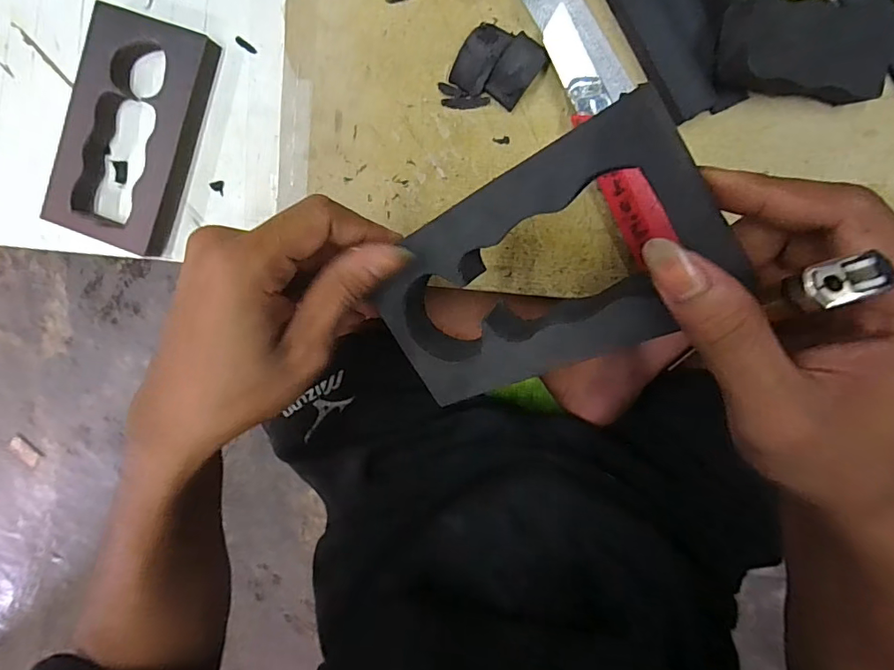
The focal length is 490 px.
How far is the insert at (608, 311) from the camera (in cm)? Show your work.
Opposite edges: (408, 360), (708, 184)
Real size ≈ 14.2 cm
Apparent size = √((708 − 408)² + (360 − 184)²) = 348 px
Distance = focal length × real size / apparent size = 490 × 14.2 / 348 = 20.0 cm
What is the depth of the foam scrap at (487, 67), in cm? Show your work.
Opposite edges: (519, 32), (472, 108)
Real size ≈ 5.3 cm
Apparent size = √((519 − 472)² + (108 − 32)²) = 89 px
Distance = focal length × real size / apparent size = 490 × 5.3 / 89 = 29.2 cm
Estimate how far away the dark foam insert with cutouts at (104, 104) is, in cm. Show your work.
Opposite edges: (161, 21), (101, 241)
Real size ≈ 14.8 cm
Apparent size = √((161 − 101)² + (241 − 21)²) = 228 px
Distance = focal length × real size / apparent size = 490 × 14.8 / 228 = 31.8 cm
